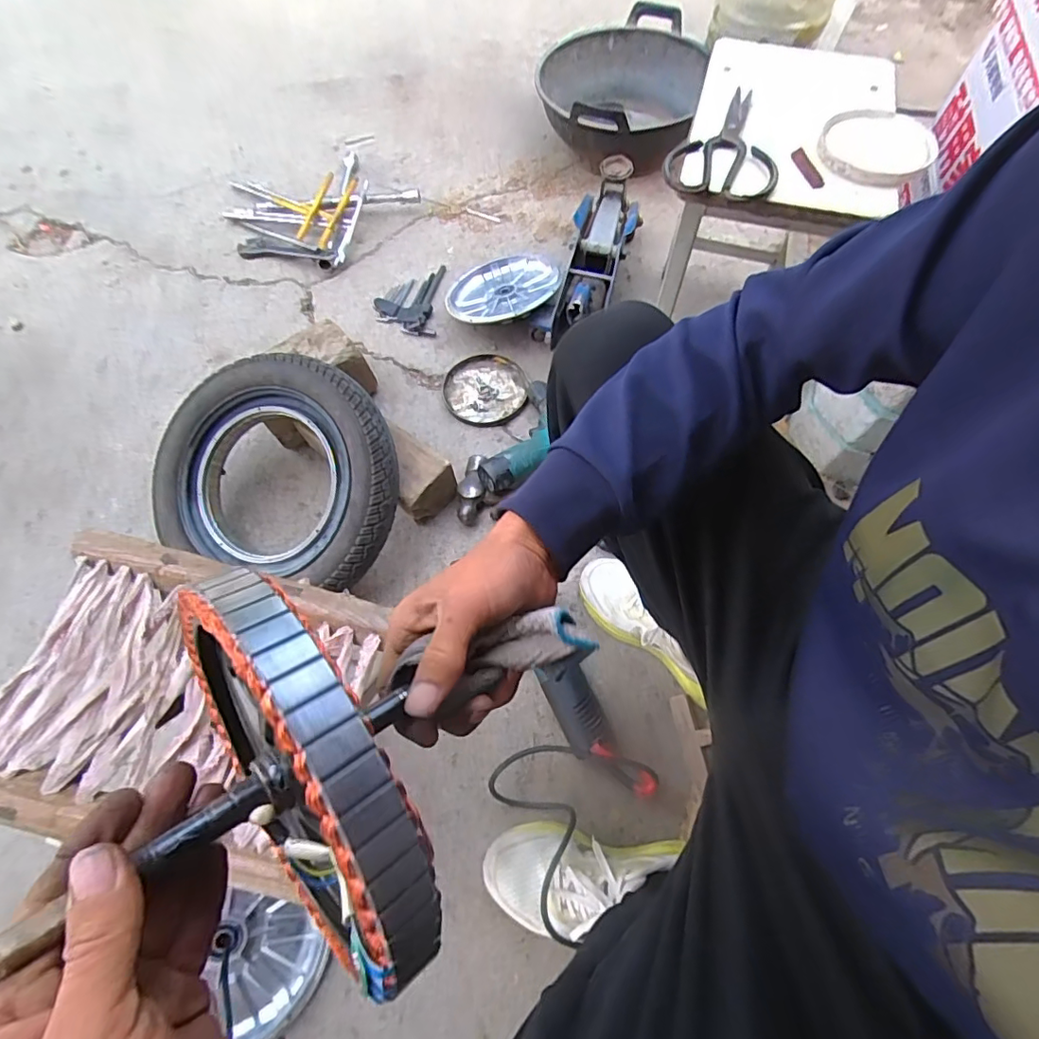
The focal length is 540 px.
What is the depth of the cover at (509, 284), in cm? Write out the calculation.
Edge pixels: (446, 311), (558, 270)
Physical span ≈ 21.7 cm
Apparent span = √((558 - 446)² + (311 - 270)²) = 119 px
Depth = focal length × physical span / apparent span = 540 × 21.7 / 119 = 98.5 cm
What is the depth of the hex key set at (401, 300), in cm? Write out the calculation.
Edge pixels: (379, 320), (445, 266)
Physical span ≈ 16.1 cm
Apparent span = √((445 - 379)² + (320 - 266)²) = 85 px
Depth = focal length × physical span / apparent span = 540 × 16.1 / 85 = 102.3 cm
